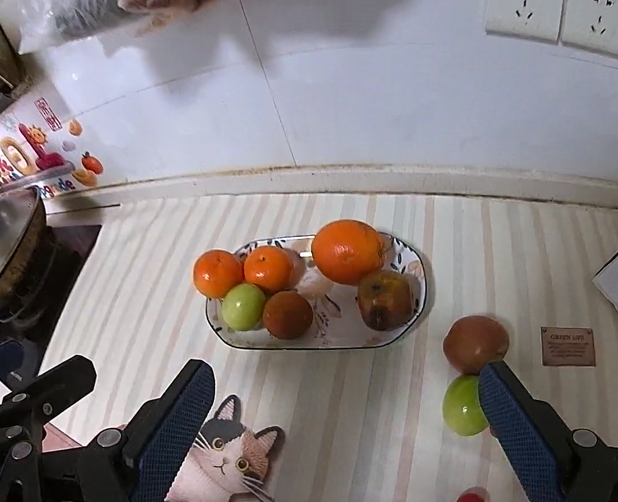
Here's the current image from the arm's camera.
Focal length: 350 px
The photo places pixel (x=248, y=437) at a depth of 35.5 cm.
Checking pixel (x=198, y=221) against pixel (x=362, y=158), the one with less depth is pixel (x=362, y=158).
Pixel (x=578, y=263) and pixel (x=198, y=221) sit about 59.1 cm from each other.
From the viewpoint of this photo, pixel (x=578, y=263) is 37.1 cm away.
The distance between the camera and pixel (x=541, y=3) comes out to 23.4 cm.
